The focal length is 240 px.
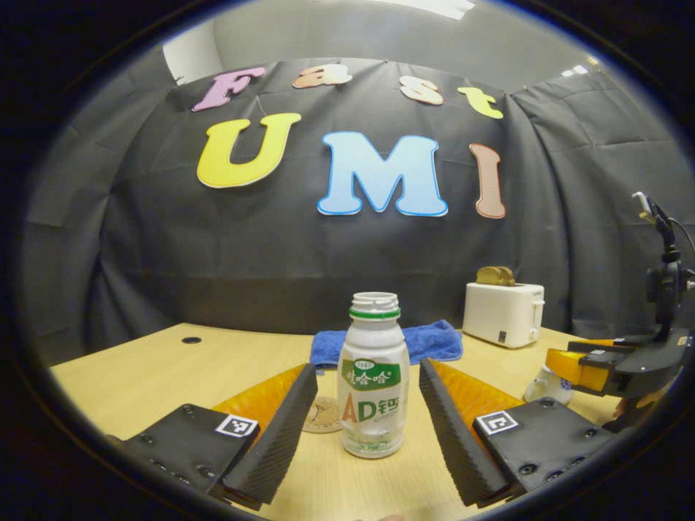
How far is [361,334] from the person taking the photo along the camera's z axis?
0.632ft

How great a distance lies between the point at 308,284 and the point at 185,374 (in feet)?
1.553

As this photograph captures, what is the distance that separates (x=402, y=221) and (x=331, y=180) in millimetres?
272

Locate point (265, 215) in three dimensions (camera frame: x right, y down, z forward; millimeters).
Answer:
(-265, -161, 709)

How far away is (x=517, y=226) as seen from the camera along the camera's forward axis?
2.514ft

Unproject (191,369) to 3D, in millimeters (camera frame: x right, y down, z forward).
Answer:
(-369, 278, 393)

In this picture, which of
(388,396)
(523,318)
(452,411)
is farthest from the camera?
(523,318)

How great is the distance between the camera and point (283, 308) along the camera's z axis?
2.353 ft

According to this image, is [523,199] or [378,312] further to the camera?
[523,199]

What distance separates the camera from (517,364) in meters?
0.381

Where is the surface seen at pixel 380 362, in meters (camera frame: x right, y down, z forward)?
(0.026, 0.099, 0.181)

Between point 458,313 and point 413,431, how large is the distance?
59.0 cm

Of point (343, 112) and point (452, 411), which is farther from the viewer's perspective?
point (343, 112)

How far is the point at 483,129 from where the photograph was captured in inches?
29.79

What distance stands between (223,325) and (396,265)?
0.642 meters

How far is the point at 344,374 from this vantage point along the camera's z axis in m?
0.198

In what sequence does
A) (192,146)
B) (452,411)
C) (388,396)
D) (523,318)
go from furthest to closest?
(192,146), (523,318), (388,396), (452,411)

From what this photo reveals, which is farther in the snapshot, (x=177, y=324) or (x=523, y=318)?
(x=177, y=324)

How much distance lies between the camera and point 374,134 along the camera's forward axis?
2.384ft

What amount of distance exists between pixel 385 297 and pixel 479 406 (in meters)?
0.133

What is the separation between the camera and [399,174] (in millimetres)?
722

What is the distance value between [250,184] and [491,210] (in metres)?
0.884

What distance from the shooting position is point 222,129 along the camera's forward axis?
69.5 centimetres
